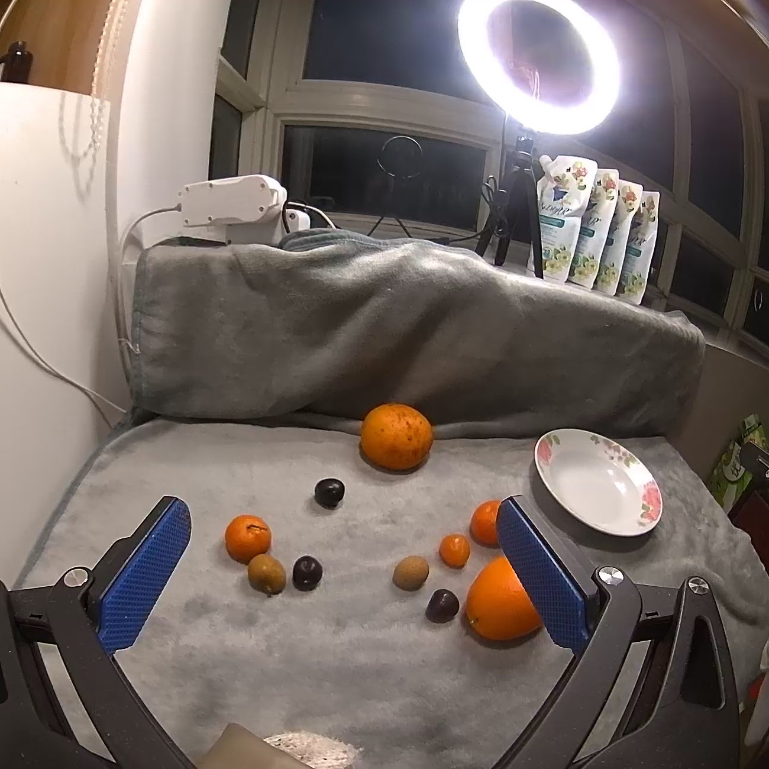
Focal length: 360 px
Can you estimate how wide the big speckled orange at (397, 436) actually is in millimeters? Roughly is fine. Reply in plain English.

Around 74 millimeters across.

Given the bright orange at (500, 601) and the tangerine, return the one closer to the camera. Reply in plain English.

Should be the bright orange.

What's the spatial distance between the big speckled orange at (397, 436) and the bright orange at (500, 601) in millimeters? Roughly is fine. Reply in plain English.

I'd say 186 millimeters.

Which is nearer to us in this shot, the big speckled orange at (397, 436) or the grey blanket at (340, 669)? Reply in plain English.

The grey blanket, I think.

